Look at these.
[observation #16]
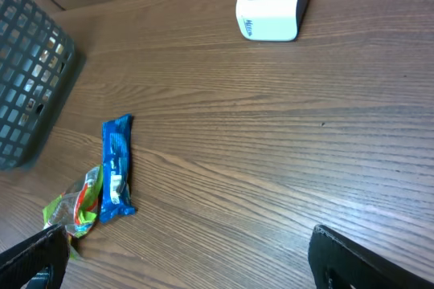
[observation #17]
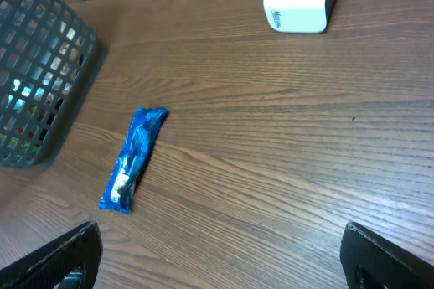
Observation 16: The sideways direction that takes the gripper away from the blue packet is right.
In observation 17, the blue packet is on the left.
